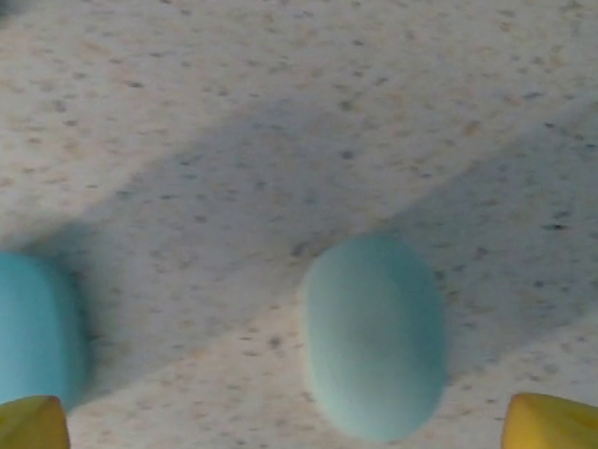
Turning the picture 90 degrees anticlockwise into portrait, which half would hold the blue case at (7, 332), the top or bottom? bottom
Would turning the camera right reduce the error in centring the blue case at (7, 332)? no
